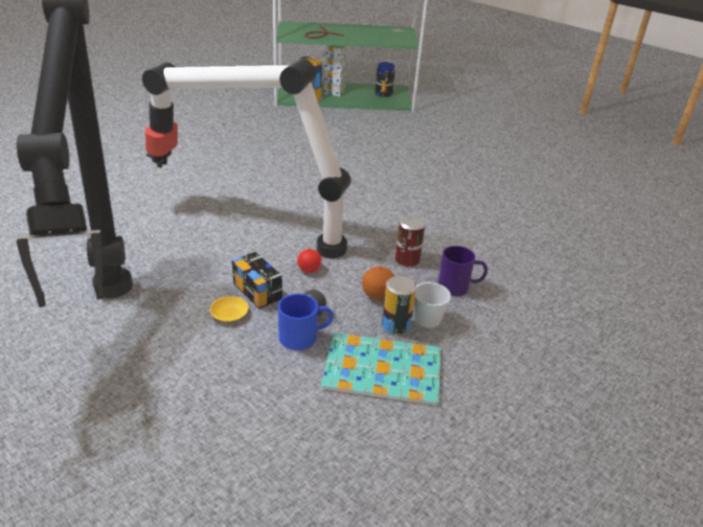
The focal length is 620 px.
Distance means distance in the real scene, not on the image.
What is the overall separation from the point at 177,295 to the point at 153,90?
19.83 inches

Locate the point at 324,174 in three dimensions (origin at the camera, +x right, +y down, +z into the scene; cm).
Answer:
(-6.5, -21.6, 150.0)

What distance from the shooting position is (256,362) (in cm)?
129.8

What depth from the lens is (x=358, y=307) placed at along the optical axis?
1463 millimetres

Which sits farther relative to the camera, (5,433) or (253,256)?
(253,256)

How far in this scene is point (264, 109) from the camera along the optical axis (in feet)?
7.91

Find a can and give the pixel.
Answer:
(399, 304)

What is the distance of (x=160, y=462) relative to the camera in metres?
1.09

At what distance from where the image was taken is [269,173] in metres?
1.99

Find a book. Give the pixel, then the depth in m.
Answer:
(383, 369), 1.287 m

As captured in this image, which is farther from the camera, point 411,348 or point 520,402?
point 411,348

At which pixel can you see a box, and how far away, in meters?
(257, 279), 1.411 meters

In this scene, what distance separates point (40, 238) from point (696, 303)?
1482mm

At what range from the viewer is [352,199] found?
1.88 m

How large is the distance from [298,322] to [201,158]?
3.180ft

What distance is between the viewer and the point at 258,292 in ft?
4.62

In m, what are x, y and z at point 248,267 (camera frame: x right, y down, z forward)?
(-0.242, 0.009, 1.448)

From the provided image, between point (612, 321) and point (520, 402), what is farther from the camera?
point (612, 321)

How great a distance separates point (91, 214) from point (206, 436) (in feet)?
1.84

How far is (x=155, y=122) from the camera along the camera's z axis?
157.3 cm
